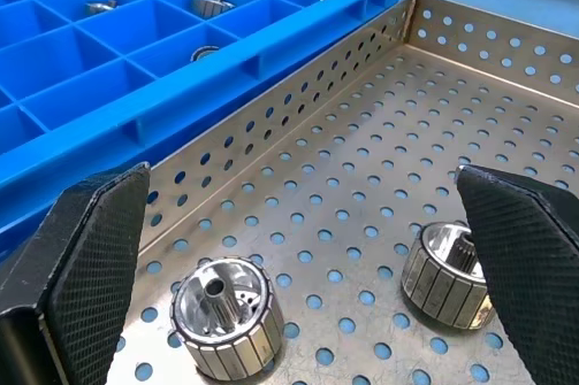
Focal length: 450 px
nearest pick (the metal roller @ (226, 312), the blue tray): The metal roller
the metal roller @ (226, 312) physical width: 0.03 meters
